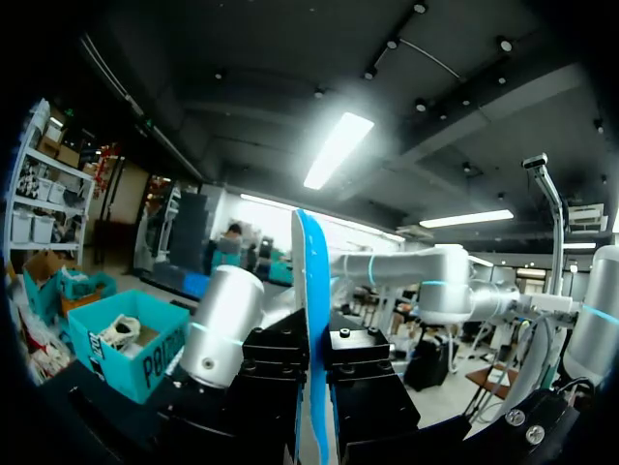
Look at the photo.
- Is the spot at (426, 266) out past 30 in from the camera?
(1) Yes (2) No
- (2) No
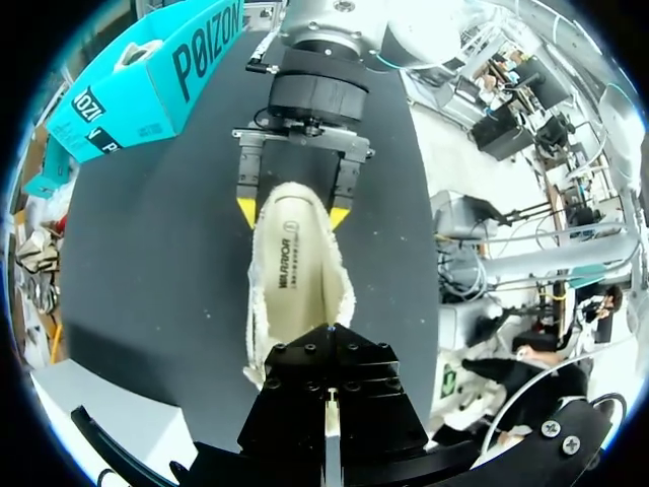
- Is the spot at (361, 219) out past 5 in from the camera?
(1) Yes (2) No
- (1) Yes
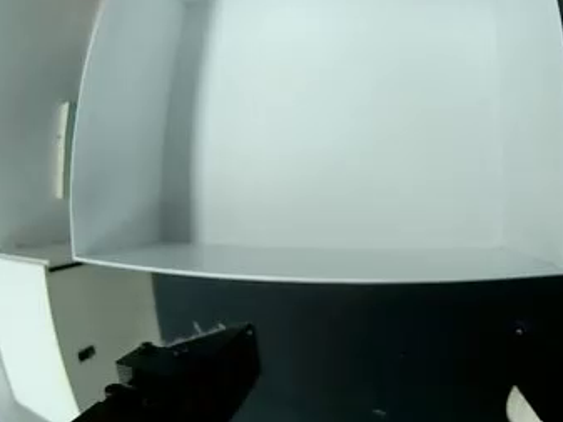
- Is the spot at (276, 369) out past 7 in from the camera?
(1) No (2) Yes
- (2) Yes
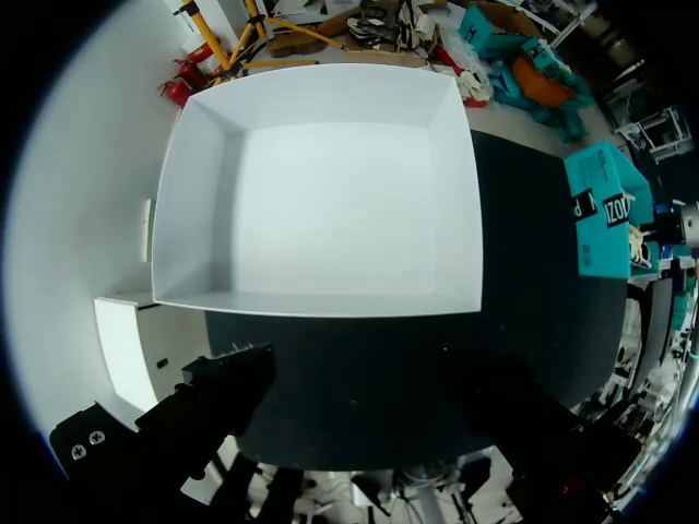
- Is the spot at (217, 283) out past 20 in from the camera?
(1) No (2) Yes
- (1) No
